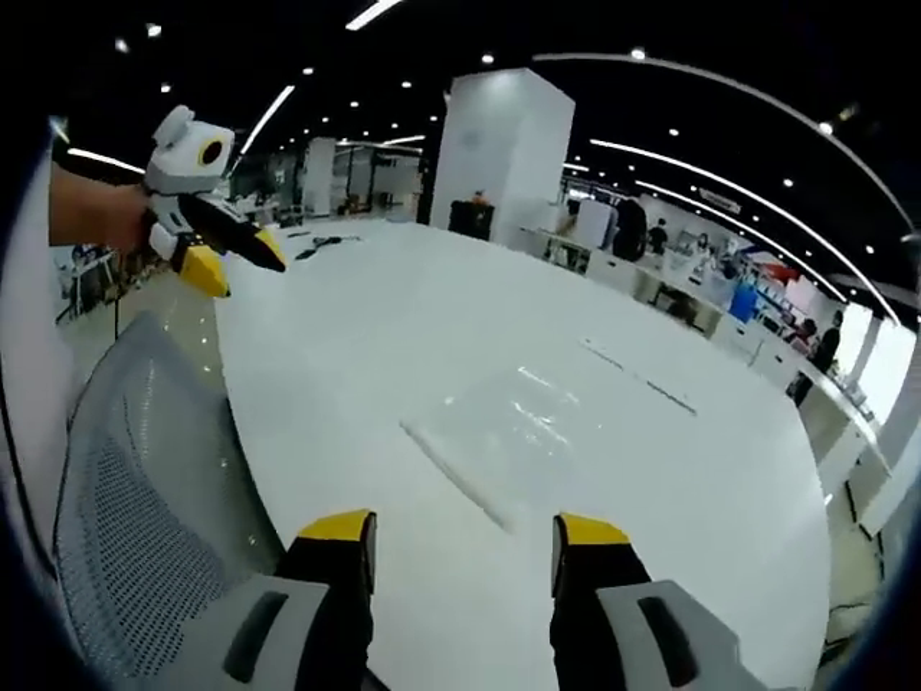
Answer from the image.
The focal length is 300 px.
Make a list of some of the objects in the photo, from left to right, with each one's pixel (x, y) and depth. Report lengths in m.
- white pillar: [321, 153]; 4.530 m
- white pillar: [505, 136]; 2.456 m
- white cabinet: [608, 269]; 2.365 m

